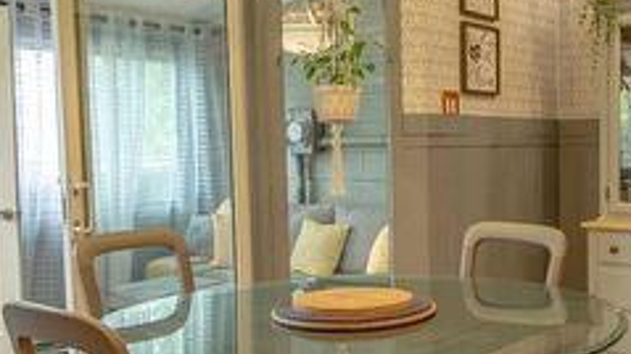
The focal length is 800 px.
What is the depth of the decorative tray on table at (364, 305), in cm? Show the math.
Edge pixels: (273, 311), (436, 311)
Physical size ≈ 36.5 cm
Size in pixels = 436 - 273 = 163 px
Depth = focal length · physical size / size in pixels = 800 · 36.5 / 163 = 179.1 cm
